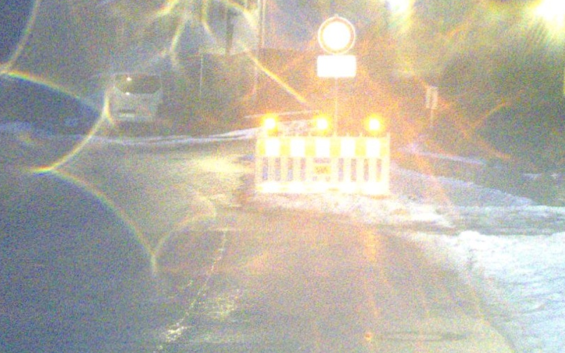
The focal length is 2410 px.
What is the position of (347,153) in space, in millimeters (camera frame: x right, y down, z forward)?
(1034, -355, 38195)

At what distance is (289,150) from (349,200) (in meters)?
1.23

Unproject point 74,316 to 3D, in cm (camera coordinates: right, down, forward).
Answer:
(-166, 111, 1926)

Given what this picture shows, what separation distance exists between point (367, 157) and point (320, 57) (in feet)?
5.88

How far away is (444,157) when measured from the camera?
126ft

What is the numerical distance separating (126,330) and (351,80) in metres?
21.2

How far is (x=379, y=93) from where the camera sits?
3861 centimetres

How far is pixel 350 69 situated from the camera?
127ft

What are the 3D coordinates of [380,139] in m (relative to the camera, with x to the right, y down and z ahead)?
(1.55, -0.59, 38.22)

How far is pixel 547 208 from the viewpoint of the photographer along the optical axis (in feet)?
113

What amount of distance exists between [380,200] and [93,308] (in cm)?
1833

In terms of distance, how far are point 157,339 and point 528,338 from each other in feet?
8.93

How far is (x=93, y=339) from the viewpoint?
16993 mm

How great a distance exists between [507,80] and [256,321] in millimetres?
8713

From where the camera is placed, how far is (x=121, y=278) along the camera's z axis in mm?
23401

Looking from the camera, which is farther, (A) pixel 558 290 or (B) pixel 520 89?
(B) pixel 520 89

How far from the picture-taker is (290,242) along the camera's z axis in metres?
38.2

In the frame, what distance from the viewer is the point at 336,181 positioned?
38270 millimetres

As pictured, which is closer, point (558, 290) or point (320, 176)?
point (558, 290)

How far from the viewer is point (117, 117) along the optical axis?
246 ft

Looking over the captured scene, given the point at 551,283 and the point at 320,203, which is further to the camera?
the point at 320,203
